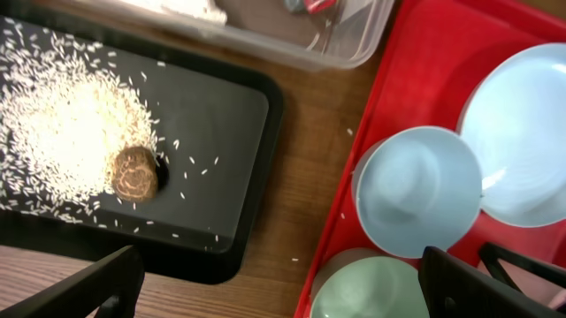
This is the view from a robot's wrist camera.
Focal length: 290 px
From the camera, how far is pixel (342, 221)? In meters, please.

Around 0.30 meters.

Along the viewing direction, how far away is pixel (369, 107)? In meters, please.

Around 0.28 meters.

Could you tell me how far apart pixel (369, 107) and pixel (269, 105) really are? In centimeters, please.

Around 10 centimeters.

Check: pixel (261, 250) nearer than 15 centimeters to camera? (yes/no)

No.

